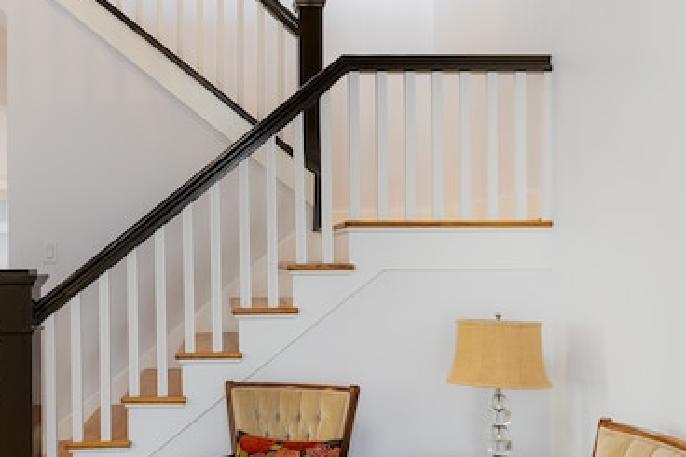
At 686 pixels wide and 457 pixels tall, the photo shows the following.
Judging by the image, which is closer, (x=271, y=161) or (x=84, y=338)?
(x=271, y=161)

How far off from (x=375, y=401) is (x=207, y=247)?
5.60 feet

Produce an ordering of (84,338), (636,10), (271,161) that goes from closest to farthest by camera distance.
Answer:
(636,10), (271,161), (84,338)

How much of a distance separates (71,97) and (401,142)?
7.54 feet

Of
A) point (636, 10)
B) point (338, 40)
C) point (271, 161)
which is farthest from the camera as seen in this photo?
point (338, 40)

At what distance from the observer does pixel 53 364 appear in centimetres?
343

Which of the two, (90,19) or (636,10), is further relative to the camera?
(90,19)

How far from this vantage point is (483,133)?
184 inches

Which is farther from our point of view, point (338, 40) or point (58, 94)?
point (338, 40)

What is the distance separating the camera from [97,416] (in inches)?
163

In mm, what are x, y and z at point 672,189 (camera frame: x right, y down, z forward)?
(1040, -122, 2716)

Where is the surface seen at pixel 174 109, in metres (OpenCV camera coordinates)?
(-1.00, -0.71, 4.76)

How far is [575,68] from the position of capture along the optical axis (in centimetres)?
344

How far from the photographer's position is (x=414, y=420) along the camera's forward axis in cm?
359

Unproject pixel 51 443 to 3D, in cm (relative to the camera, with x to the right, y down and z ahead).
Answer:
(-129, 95, 345)

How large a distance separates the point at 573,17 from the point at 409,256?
3.91ft

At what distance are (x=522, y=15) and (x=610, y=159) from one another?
1279 mm

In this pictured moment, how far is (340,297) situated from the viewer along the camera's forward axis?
141 inches

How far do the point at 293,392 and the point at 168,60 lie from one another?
2323 millimetres

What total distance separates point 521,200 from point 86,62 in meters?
2.64

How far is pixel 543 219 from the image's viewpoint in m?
3.65

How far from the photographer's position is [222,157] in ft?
11.6

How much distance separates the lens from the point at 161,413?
11.5ft
